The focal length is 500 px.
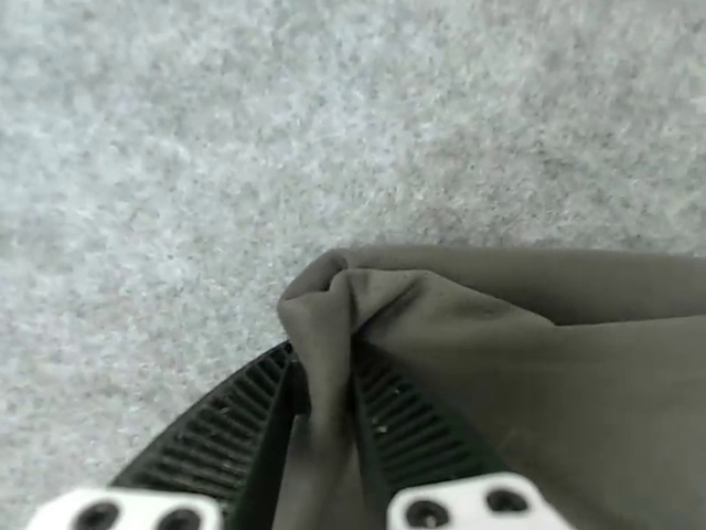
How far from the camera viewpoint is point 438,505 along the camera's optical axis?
0.073m

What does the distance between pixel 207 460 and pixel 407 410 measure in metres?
0.039

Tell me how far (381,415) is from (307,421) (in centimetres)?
3.2

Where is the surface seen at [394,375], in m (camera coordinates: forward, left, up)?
(0.113, -0.012, -0.026)

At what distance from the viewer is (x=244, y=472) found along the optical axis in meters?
0.085

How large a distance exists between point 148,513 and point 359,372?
0.057 metres

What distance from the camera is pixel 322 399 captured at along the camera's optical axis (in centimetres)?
12.3

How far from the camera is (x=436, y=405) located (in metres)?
0.101

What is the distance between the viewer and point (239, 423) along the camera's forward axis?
97mm

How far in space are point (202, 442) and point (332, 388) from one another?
0.038 meters

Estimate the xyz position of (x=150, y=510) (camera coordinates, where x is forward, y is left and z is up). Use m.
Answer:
(0.072, 0.027, -0.036)

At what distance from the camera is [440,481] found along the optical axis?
0.271 feet

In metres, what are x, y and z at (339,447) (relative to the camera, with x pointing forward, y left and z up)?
(0.127, 0.001, -0.047)

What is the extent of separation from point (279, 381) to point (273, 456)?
0.017 meters

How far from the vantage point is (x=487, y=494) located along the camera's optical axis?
76mm

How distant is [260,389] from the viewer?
0.109m

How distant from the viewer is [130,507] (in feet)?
0.239
